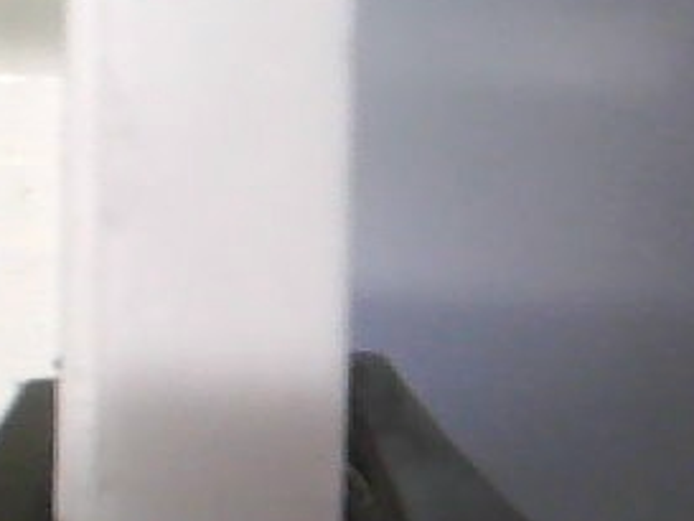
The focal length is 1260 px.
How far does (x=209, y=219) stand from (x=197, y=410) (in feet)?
0.041

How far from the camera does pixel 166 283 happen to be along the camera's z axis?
0.083m

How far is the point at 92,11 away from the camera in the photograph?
0.083m

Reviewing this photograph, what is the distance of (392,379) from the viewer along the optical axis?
122 millimetres

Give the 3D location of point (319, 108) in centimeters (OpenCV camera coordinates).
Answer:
(-0.2, -1.0, 8.5)

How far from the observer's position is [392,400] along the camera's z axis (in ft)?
0.381

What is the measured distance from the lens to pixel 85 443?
86 millimetres

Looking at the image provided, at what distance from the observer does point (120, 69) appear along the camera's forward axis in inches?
3.23

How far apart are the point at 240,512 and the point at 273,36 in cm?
3.2

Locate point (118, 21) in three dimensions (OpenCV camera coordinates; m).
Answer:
(-0.015, -0.015, 0.082)

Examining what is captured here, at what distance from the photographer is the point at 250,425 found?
0.277ft

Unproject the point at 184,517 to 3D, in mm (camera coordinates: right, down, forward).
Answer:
(-11, 17, 83)

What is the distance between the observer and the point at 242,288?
0.084m

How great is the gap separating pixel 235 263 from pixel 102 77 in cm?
1.5

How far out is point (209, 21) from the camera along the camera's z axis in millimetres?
83
